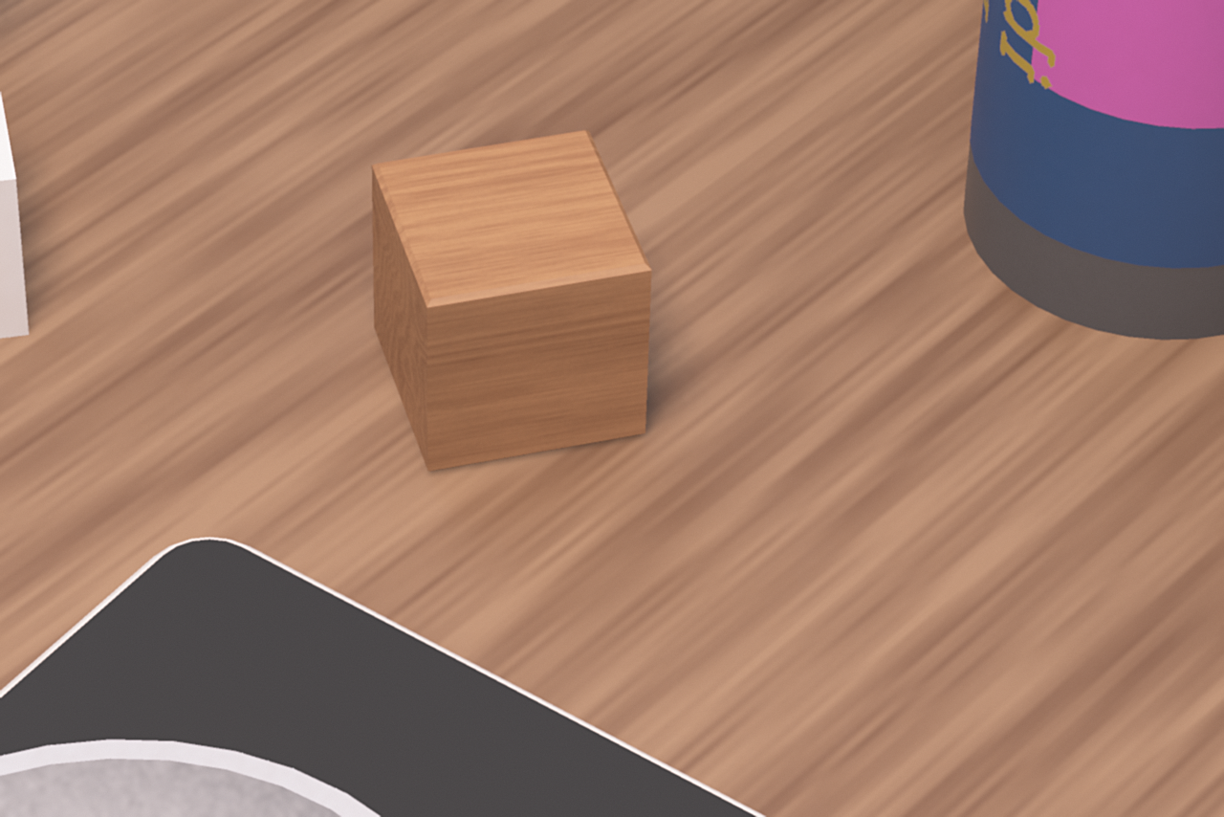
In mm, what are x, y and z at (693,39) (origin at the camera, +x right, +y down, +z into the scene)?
(14, -63, 767)

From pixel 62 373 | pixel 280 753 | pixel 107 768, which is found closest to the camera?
pixel 107 768

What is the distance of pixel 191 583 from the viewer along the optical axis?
653mm

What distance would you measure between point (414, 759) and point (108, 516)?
0.075 meters

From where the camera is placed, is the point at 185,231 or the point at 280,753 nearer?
the point at 280,753

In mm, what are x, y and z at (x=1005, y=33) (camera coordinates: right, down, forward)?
(61, -58, 694)

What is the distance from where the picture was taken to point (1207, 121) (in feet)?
2.236

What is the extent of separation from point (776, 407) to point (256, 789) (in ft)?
0.635

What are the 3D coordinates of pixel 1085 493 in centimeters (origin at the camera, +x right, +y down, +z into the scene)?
(7.2, 1.3, 68.4)

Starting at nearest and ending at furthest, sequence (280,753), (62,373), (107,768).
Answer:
(107,768) → (280,753) → (62,373)

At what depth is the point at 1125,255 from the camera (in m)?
0.701

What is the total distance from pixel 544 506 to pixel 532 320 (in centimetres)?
3.0

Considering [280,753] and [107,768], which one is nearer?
[107,768]

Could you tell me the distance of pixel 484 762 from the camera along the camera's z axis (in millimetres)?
627

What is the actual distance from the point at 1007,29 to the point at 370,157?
113 mm

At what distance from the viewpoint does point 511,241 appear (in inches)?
26.43

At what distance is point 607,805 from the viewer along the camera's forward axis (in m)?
0.622

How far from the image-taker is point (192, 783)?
0.524 m

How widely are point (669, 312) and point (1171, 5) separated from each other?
0.322 ft

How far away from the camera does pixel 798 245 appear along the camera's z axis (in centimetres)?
72.6

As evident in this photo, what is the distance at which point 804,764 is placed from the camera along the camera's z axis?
25.20 inches

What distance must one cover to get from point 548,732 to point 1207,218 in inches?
5.55

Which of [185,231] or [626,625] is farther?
[185,231]
